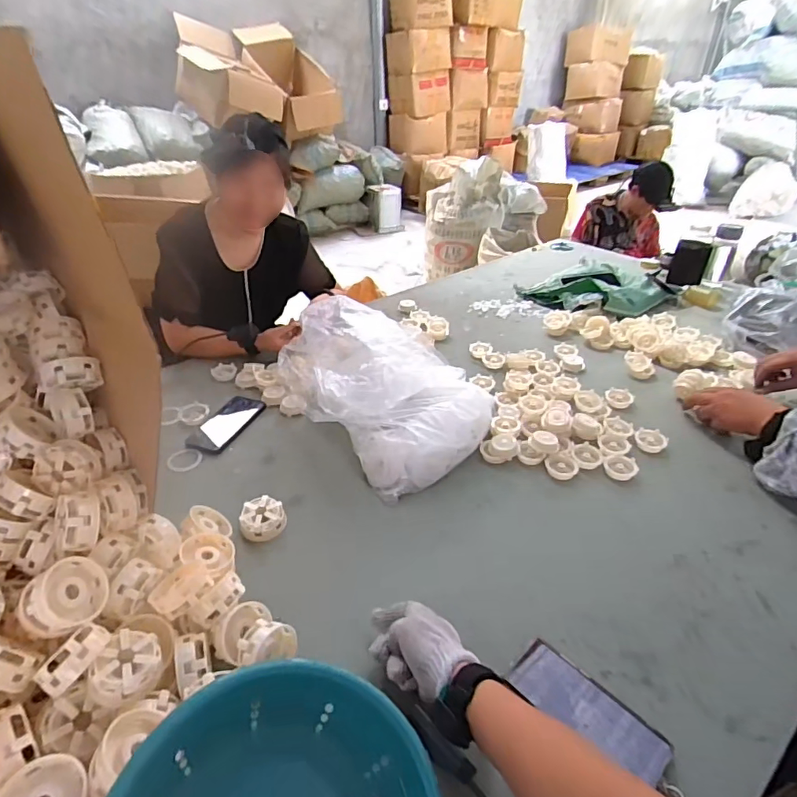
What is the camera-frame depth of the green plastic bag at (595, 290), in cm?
138.7
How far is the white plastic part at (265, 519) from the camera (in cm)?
73.0
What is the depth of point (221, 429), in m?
0.943
